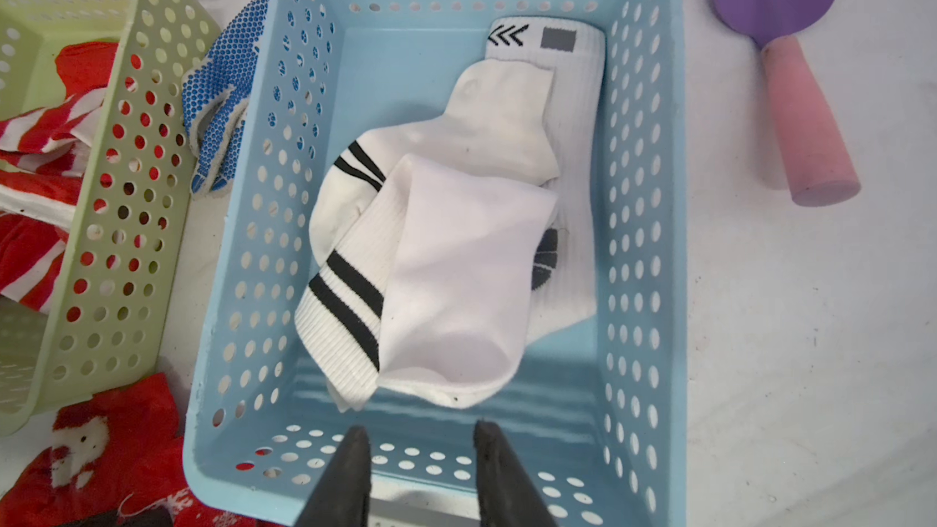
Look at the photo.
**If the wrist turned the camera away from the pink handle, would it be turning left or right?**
Left

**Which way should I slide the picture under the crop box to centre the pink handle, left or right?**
Left

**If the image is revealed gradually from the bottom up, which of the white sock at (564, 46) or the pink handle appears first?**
The pink handle

